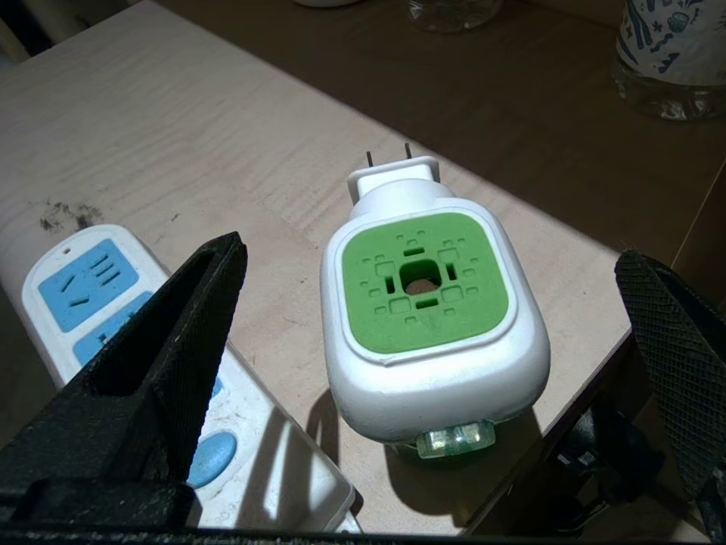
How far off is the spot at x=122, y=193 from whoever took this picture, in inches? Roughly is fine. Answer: 12 in
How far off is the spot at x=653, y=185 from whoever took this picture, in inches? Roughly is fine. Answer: 9 in
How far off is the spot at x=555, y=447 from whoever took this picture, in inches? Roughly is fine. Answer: 8 in
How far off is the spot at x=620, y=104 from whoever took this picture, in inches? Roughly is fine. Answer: 10 in
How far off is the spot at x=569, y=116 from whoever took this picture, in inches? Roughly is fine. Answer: 10 in
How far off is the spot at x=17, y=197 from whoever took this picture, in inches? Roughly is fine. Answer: 12 in
